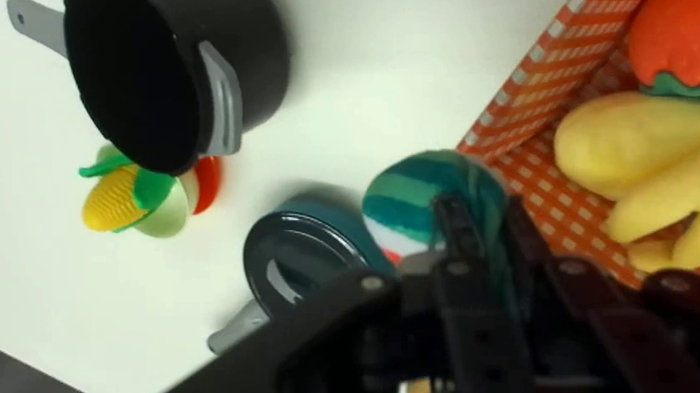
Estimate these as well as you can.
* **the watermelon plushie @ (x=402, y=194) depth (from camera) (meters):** 0.174
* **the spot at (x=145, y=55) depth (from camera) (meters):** 0.365
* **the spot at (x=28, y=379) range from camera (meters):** 1.286
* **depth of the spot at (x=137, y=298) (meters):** 0.591
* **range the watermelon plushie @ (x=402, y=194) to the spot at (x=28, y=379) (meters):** 1.347
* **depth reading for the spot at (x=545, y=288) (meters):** 0.125
